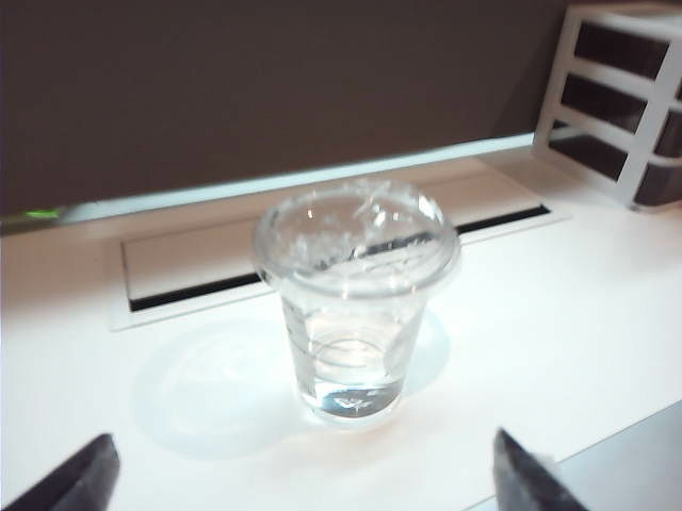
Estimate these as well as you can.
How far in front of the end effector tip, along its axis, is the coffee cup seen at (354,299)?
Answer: approx. 9.7 cm
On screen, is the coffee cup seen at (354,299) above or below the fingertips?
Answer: above
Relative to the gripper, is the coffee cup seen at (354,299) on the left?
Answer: nope
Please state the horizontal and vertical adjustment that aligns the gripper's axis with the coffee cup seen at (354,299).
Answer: 1.0 cm right, 3.0 cm down
